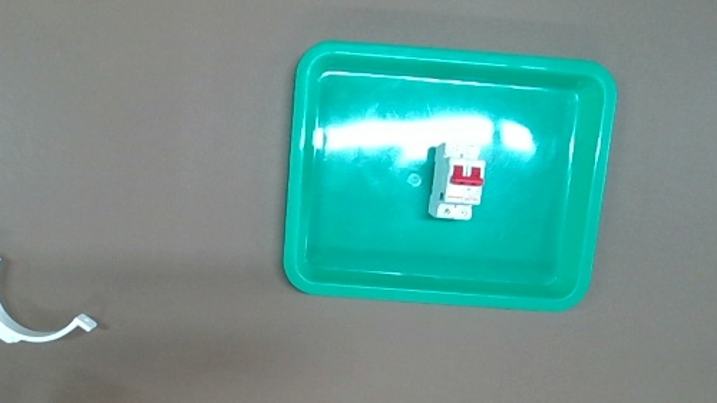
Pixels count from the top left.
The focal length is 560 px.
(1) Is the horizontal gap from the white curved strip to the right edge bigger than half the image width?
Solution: yes
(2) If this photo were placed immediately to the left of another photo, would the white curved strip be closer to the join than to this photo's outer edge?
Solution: no
